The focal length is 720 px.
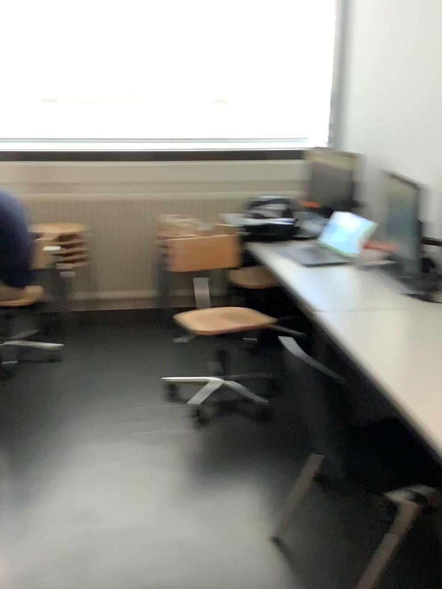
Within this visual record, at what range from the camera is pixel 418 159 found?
3.92m

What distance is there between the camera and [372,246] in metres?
3.75

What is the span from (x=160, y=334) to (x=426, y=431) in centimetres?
293

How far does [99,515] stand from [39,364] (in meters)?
1.53

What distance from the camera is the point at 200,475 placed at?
118 inches

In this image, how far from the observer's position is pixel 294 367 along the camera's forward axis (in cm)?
405

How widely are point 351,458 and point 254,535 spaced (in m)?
0.58

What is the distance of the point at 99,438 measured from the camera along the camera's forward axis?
3.28m

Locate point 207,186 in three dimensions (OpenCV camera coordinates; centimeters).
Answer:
(-10, -75, 505)

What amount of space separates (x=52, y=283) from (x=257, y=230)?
132 centimetres

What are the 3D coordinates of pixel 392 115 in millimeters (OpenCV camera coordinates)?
(1024, -1066, 4353)

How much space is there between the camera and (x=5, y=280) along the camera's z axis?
401 cm

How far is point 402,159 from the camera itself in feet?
13.7

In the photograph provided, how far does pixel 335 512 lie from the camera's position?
8.93ft

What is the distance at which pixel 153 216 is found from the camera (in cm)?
501

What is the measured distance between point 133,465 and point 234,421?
621 millimetres

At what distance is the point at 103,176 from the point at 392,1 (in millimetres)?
2113

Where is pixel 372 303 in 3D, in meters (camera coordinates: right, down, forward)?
(0.62, 0.04, 2.96)
